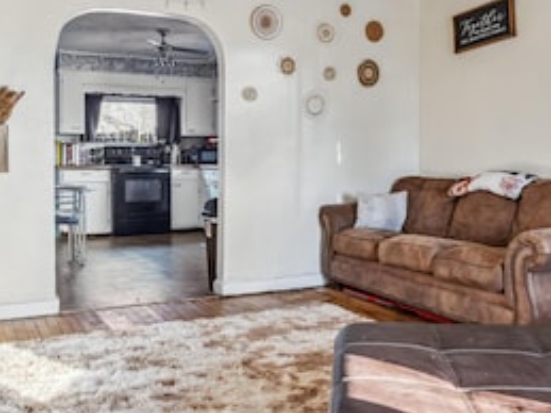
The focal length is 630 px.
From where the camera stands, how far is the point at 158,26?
7.00 m

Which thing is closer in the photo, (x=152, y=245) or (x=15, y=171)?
(x=15, y=171)

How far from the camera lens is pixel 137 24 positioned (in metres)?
6.90

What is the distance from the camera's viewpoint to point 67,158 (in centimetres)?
881

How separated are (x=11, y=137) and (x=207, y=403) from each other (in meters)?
2.42

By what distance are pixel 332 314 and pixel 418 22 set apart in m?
2.78

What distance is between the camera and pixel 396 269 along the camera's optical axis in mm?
4164

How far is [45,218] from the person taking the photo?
428 cm

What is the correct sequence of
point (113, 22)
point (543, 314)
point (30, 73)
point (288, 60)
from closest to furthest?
point (543, 314), point (30, 73), point (288, 60), point (113, 22)

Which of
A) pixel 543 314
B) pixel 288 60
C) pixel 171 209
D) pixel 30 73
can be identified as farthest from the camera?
pixel 171 209

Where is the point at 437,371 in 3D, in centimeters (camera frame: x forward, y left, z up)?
(180, -46, -46)

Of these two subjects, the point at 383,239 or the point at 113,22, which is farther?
the point at 113,22

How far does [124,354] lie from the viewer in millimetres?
3309

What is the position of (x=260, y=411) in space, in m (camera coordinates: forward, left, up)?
(2.55, 0.05, -0.81)

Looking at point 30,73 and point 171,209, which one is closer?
point 30,73

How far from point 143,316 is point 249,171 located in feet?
4.48

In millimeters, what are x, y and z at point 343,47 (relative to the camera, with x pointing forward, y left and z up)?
(5152, -568, 1311)

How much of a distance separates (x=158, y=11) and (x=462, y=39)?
2.35m

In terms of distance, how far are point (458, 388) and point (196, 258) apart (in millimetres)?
5061

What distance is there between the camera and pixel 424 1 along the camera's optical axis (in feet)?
17.6

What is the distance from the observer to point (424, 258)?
3.89 metres

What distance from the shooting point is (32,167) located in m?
4.22

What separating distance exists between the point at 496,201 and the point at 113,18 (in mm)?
4403
